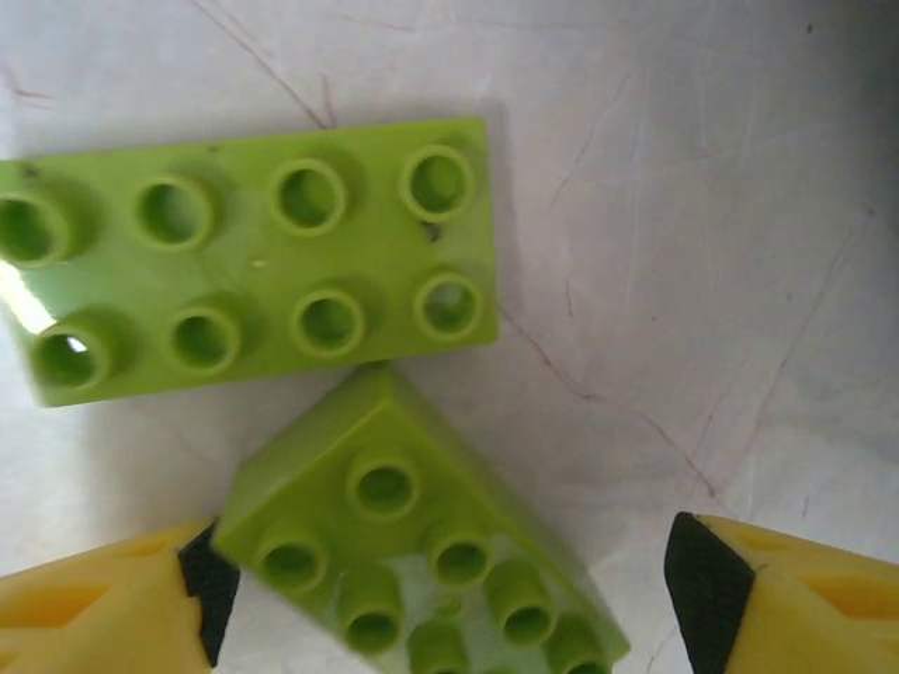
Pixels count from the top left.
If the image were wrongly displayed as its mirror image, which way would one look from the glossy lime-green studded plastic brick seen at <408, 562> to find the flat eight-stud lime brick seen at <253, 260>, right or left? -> Right
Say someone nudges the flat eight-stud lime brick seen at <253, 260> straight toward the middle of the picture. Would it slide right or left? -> Right
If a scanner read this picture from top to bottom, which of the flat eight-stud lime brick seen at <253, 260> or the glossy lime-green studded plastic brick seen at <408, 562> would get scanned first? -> The flat eight-stud lime brick
